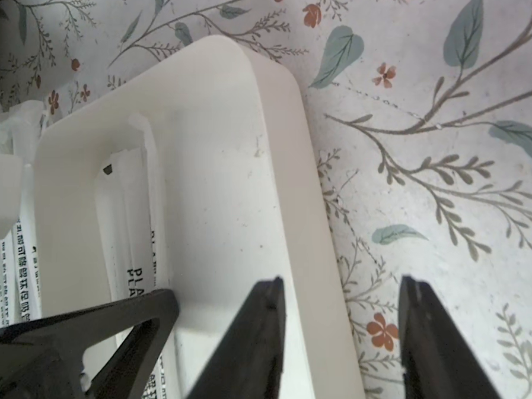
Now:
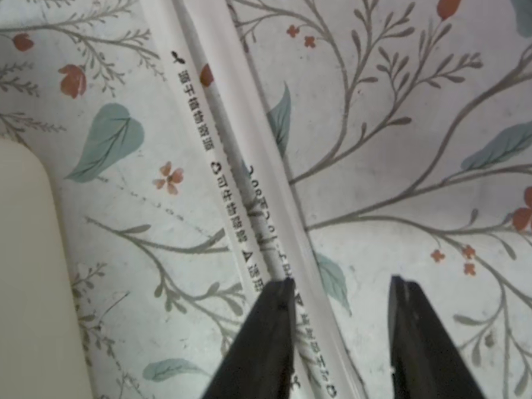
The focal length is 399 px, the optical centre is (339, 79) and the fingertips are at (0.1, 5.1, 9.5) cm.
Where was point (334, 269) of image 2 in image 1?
out of view
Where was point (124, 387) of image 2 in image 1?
[358, 249]
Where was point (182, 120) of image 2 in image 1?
[393, 28]
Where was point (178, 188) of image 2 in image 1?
[392, 82]
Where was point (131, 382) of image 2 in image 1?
[363, 245]
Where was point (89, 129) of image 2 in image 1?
[324, 48]
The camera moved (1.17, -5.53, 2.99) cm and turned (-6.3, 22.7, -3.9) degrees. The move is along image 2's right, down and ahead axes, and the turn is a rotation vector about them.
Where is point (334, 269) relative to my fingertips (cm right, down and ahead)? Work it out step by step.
Same point in image 1: out of view, so can't triangulate
Depth ≈ 13.6 cm
Right of the camera ≈ -0.2 cm
Down from the camera ≈ 6.0 cm
Offset = (right, down, depth) − fingertips = (-0.2, 6.0, 13.6) − (0.1, 5.1, 9.5) = (-0.3, 0.9, 4.1) cm
Between the fingers? no
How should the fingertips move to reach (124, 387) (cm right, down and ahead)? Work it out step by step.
Same point in image 1: (358, 249)
Lens distortion: small
Without the rotation = (358, 249) rotated by (6.3, -22.7, 3.9) degrees = (186, 204)
Parallax in y = 204 − 387 = -183 px
Pixels from centre = 204 − 79 = 125 px
Depth = (focal length × move down − pixels from centre × move ahead) ÷ parallax = (399 × (-5.53) − 125 × 2.99) ÷ (-183) = (-2206.47 − 373.75) ÷ (-183) = -2580.22 ÷ (-183) = 14.1 cm
Right of the camera ≈ -7.6 cm
Down from the camera ≈ 10.2 cm
Offset = (right, down, depth) − fingertips = (-7.6, 10.2, 14.1) − (0.1, 5.1, 9.5) = (-7.7, 5.1, 4.6) cm
Between the fingers? no
